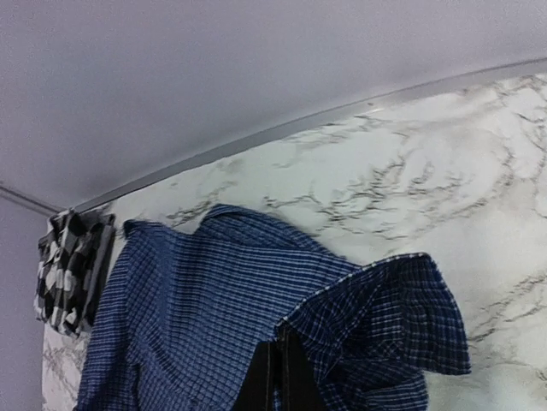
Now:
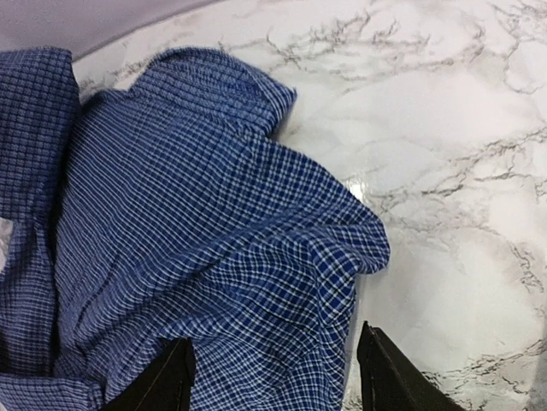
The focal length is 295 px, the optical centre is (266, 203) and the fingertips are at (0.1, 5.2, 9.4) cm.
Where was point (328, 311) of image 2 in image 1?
out of view
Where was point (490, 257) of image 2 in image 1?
[518, 385]
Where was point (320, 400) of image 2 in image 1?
out of view
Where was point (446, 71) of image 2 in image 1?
[479, 214]
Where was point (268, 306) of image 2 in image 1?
out of view
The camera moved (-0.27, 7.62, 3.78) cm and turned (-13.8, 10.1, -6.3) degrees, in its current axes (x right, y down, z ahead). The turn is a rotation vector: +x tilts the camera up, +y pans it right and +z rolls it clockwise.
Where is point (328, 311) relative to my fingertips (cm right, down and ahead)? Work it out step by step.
Match in image 1: out of view, so can't triangulate
Estimated depth ≈ 12.7 cm
Right of the camera ≈ 2.8 cm
Down from the camera ≈ 5.0 cm
Offset = (right, down, depth) − fingertips = (2.8, 5.0, 12.7) − (0.1, 5.2, 9.4) = (2.7, -0.2, 3.3) cm
Between the fingers? no
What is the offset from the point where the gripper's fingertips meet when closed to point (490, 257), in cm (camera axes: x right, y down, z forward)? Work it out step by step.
Match in image 1: (518, 385)
Lens distortion: too large to triangulate
Estimated depth ≈ 14.9 cm
Right of the camera ≈ 14.3 cm
Down from the camera ≈ 3.5 cm
Offset = (right, down, depth) − fingertips = (14.3, 3.5, 14.9) − (0.1, 5.2, 9.4) = (14.2, -1.7, 5.5) cm
Between the fingers? no
